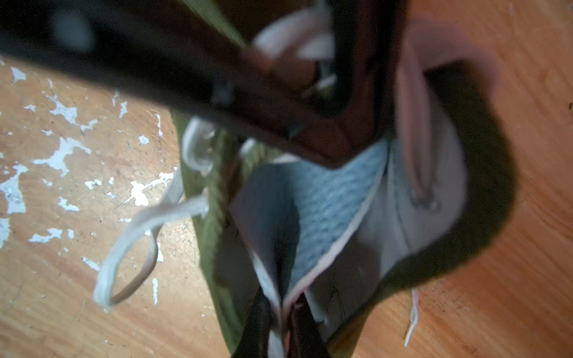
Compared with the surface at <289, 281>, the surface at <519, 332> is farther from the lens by 8.8 cm.
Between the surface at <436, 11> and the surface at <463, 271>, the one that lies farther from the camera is the surface at <463, 271>.
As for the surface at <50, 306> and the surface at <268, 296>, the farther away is the surface at <50, 306>.
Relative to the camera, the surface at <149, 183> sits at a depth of 13.8 cm.
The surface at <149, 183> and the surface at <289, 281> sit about 11.3 cm from each other.
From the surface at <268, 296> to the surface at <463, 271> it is 17.6 cm.
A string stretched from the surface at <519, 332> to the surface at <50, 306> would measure 37.1 cm.
